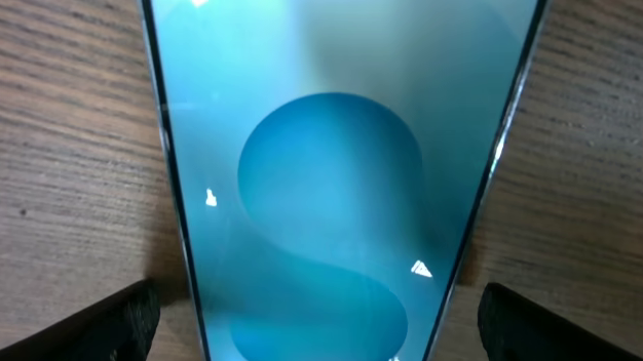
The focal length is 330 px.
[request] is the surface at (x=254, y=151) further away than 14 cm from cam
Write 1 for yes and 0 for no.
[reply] 0
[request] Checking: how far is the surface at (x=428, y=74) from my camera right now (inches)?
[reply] 2.7 in.
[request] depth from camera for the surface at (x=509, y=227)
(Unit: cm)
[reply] 9.3 cm.
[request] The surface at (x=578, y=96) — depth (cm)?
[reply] 7.7 cm.
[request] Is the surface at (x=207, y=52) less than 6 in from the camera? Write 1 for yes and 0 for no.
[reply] 1
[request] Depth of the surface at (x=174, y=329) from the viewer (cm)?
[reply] 10.8 cm.
